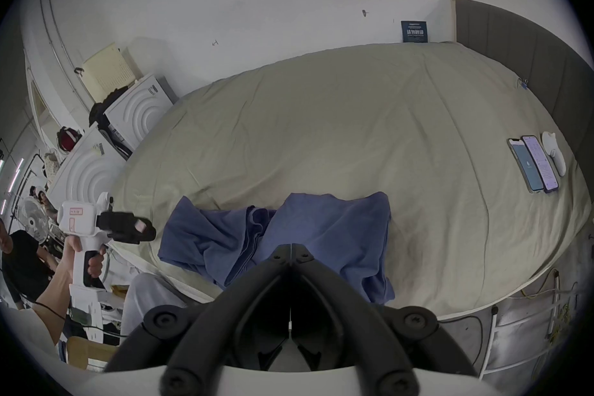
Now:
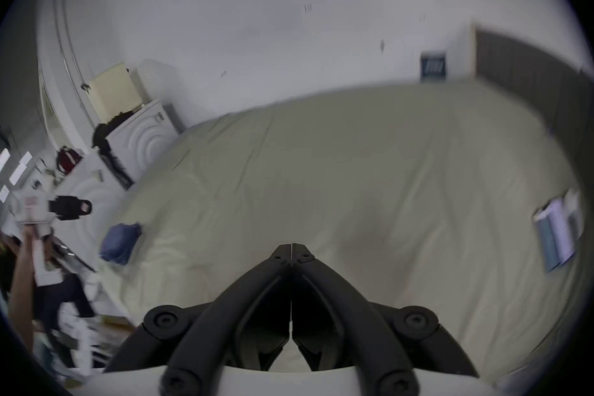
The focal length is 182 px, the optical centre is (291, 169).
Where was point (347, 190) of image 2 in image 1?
[328, 118]
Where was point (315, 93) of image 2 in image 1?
[302, 55]
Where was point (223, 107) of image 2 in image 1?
[215, 74]
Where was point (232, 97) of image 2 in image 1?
[223, 64]
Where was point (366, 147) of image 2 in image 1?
[345, 89]
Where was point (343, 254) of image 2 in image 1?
[326, 161]
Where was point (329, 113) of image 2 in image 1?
[314, 68]
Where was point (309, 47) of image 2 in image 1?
[295, 13]
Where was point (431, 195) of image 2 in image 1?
[401, 119]
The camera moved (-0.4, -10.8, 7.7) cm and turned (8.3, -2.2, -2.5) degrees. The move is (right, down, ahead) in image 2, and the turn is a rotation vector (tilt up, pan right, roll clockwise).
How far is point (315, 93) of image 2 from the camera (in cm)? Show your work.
Same point in image 1: (302, 55)
Lens distortion: too large to triangulate
Depth ≈ 102.8 cm
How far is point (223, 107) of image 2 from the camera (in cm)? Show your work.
Same point in image 1: (215, 74)
Lens distortion: too large to triangulate
Depth ≈ 122.2 cm
